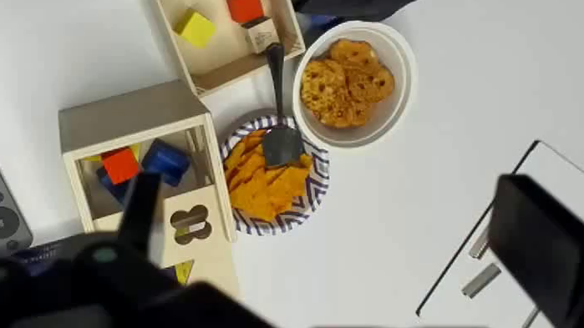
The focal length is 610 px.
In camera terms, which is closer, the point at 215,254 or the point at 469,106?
the point at 215,254

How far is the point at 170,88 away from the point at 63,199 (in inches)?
7.07

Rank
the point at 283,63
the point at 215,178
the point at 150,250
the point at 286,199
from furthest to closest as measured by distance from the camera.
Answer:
the point at 286,199
the point at 283,63
the point at 215,178
the point at 150,250

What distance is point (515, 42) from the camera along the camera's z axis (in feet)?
2.710

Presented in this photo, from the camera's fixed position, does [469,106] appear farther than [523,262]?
Yes

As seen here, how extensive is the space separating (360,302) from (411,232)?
0.396 ft

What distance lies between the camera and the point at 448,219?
0.889 m

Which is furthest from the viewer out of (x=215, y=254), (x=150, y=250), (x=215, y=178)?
(x=215, y=254)

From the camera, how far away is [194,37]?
63.1 cm

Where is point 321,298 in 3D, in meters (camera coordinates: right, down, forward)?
(0.037, 0.182, 0.858)

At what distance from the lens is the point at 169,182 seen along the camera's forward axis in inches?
26.19

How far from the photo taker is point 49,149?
0.649 m

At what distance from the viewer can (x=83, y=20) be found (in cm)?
61.4

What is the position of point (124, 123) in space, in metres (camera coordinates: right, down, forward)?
(-0.159, -0.038, 0.566)

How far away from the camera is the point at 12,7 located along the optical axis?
583 millimetres

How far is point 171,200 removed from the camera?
586mm

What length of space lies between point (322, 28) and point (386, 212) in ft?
0.916

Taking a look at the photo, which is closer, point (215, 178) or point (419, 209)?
point (215, 178)

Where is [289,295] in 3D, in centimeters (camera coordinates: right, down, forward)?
(-0.6, 17.6, 83.8)

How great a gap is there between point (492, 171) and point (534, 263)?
0.770 m

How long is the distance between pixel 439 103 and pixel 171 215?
398mm

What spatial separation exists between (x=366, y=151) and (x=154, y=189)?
2.202ft

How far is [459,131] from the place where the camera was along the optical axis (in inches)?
33.18
